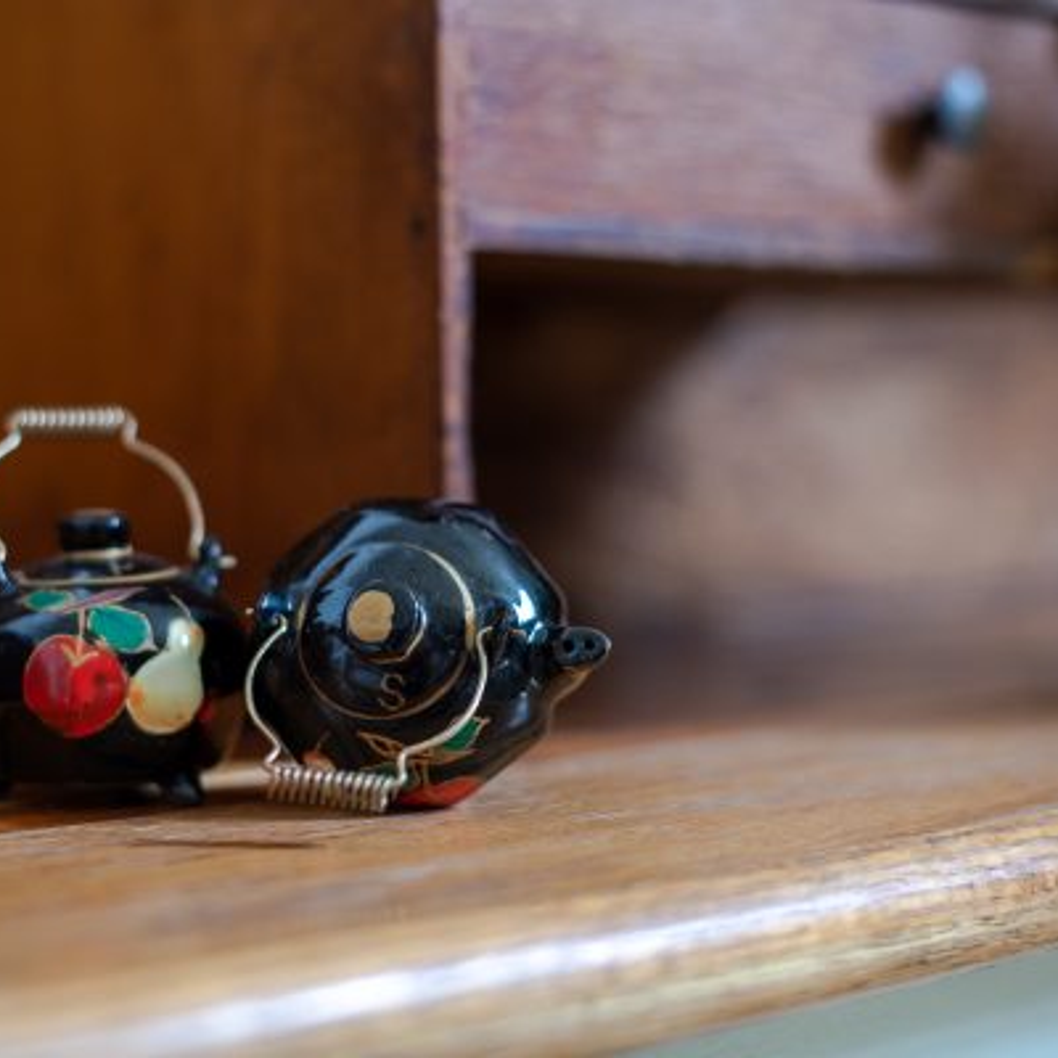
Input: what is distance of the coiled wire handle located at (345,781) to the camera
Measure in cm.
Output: 52.2cm
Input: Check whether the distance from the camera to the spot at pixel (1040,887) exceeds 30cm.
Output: Yep
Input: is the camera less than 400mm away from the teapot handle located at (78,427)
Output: Nope
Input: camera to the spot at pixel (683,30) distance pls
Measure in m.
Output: 0.628m
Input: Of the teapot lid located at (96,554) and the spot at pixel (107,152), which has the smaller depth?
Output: The teapot lid located at (96,554)
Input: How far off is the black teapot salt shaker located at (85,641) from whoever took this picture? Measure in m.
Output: 0.519m
